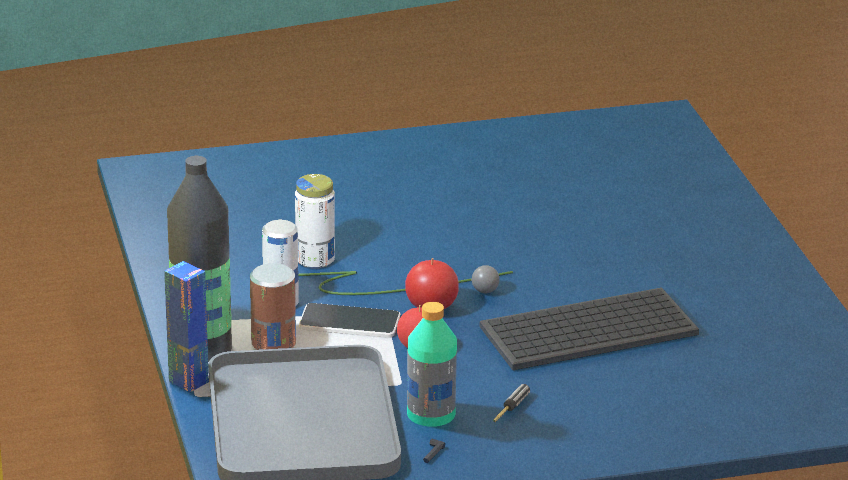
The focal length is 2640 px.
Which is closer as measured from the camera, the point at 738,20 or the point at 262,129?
the point at 262,129

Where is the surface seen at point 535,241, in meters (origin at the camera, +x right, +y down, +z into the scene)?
(0.177, 0.002, 4.188)

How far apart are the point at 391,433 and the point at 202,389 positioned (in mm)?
296

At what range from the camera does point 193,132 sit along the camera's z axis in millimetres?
6060

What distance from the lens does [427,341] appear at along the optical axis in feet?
12.003

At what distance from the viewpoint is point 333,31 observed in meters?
6.554

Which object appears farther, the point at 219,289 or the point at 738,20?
the point at 738,20

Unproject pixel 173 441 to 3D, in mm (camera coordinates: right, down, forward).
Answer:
(-470, 378, 4941)

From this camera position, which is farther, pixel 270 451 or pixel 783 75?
pixel 783 75

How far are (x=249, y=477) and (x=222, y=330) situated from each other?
33.7cm

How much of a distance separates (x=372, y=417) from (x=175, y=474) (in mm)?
1195

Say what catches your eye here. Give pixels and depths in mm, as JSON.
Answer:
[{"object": "bottle", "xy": [204, 246], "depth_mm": 3763}]

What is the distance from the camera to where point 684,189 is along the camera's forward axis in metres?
4.348

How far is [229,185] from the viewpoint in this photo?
170.91 inches

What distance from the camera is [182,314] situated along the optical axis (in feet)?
12.234

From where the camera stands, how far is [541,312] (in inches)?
155.98

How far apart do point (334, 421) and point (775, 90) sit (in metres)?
2.815

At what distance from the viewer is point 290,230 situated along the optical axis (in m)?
3.933
